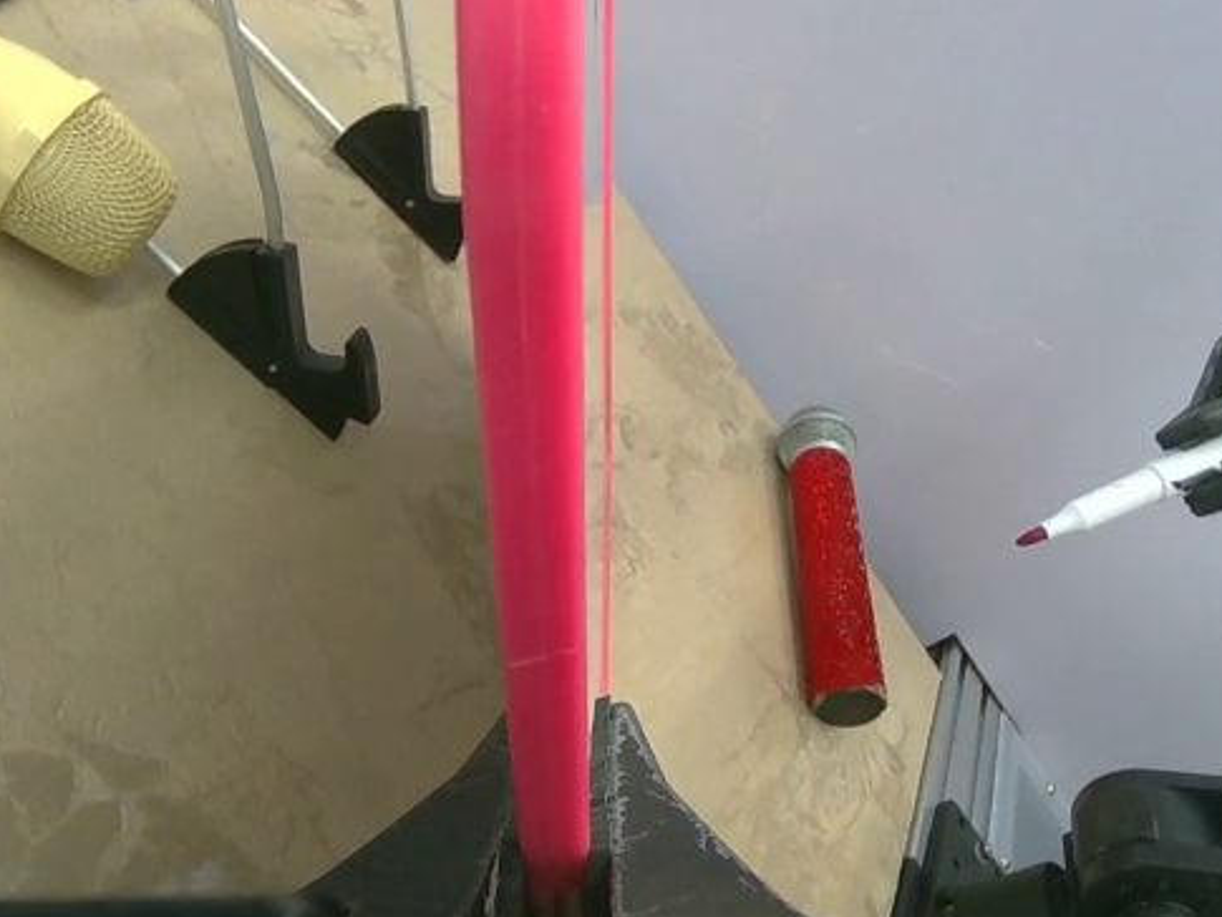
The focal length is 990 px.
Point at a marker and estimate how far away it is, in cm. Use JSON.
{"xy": [1177, 472], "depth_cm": 22.6}
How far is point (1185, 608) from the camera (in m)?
0.687
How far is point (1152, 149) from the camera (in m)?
0.585
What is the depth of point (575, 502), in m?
0.067
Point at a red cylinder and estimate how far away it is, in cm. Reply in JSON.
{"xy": [847, 696], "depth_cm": 52.3}
